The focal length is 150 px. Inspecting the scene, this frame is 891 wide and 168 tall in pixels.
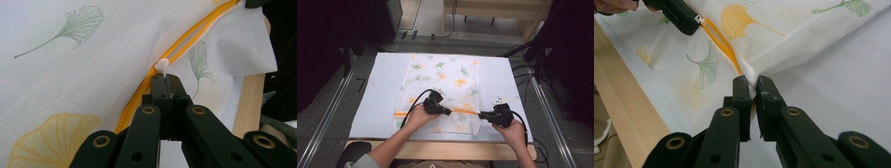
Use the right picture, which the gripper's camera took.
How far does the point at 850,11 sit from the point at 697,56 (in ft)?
0.588

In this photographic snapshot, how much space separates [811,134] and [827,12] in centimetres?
14.7

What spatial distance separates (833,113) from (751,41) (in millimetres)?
101

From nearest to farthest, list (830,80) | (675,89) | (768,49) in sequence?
(768,49), (830,80), (675,89)

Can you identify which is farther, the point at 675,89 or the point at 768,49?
the point at 675,89

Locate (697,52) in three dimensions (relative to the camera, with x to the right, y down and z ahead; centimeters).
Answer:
(-5.9, -4.2, 20.0)

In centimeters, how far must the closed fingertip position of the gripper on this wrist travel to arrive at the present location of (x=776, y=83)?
6.2

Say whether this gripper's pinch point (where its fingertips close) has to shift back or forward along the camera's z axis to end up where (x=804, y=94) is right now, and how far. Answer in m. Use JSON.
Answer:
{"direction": "forward", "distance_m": 0.042}

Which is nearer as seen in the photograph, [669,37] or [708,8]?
[708,8]

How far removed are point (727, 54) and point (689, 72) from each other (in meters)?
0.065

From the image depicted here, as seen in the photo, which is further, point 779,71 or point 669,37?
point 669,37

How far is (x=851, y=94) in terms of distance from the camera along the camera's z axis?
14.4cm

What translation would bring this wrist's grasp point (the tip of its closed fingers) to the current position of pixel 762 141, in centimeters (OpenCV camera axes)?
(1.1, 5.0, 3.5)

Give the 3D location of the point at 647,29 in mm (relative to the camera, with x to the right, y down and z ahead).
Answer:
(-162, -93, 258)

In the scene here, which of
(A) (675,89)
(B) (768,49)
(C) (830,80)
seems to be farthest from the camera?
(A) (675,89)

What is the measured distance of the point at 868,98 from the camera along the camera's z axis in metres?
0.139

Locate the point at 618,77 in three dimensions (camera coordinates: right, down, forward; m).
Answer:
(-0.208, -0.011, 0.255)

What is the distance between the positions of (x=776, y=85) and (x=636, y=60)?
0.225 metres

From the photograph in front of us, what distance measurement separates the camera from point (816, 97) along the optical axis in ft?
0.494

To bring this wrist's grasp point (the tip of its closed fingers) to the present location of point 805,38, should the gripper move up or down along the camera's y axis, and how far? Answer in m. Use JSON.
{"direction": "up", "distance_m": 0.046}

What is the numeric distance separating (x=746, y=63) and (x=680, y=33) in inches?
6.30

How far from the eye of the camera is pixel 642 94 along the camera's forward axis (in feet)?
0.747

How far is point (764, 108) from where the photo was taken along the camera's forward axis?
0.078 metres

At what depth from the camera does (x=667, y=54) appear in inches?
9.00

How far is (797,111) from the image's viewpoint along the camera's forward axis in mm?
71

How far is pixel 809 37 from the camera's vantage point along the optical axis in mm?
135

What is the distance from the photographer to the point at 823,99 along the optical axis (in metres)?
0.148
